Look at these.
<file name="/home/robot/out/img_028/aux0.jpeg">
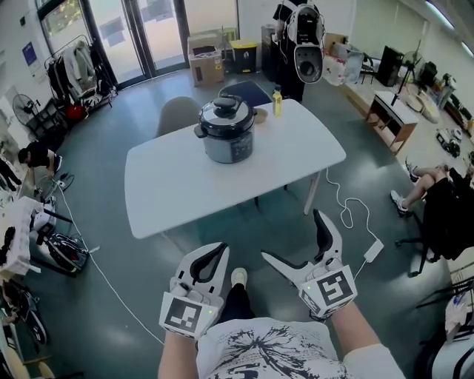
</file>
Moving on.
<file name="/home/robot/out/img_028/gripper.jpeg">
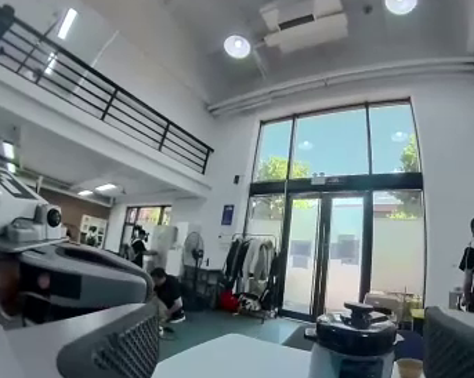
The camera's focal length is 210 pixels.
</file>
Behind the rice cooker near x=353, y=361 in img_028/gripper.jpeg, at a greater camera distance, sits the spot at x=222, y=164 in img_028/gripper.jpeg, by 588 centimeters.
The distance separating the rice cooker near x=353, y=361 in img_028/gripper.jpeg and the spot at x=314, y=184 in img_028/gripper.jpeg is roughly 455 centimeters.
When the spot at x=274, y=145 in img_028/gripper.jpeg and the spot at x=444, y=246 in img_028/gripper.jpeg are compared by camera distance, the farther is the spot at x=274, y=145 in img_028/gripper.jpeg.
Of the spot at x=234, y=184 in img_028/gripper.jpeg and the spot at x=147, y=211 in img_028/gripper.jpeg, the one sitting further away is the spot at x=147, y=211 in img_028/gripper.jpeg.
